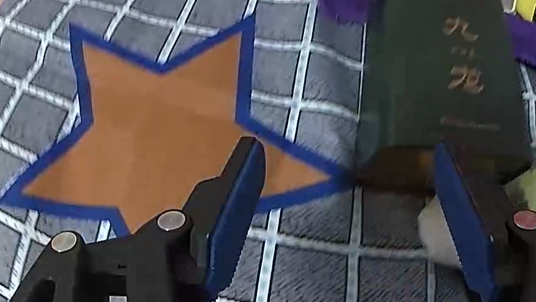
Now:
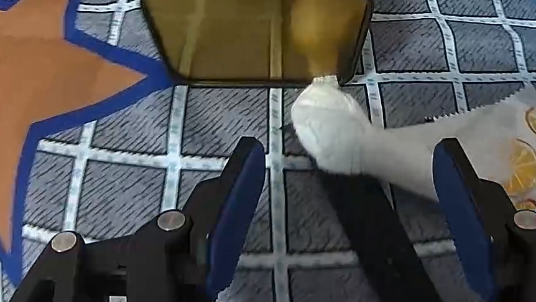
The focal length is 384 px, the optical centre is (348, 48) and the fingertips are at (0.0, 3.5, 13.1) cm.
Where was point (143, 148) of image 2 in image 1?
[327, 237]
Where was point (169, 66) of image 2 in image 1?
[352, 173]
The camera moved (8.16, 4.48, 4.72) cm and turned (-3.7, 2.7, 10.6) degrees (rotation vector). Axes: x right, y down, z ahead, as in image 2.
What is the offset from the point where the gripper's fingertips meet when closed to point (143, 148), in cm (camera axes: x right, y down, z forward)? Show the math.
Same point in image 1: (327, 237)
Lens distortion: too large to triangulate
Depth by eye ~ 13.6 cm
Right of the camera ~ -8.4 cm
Down from the camera ~ 4.1 cm
From the fingertips = (right, down, depth) - fingertips = (-8.4, 4.1, 13.6) - (0.0, 3.5, 13.1) = (-8.4, 0.6, 0.5) cm
Would the fingertips close on that exact spot? no
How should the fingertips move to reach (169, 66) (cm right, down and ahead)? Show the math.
Same point in image 1: (352, 173)
Lens distortion: too large to triangulate
Depth by eye ~ 14.7 cm
Right of the camera ~ -7.5 cm
Down from the camera ~ 0.7 cm
From the fingertips = (right, down, depth) - fingertips = (-7.5, 0.7, 14.7) - (0.0, 3.5, 13.1) = (-7.5, -2.8, 1.6) cm
Would the fingertips close on that exact spot? no
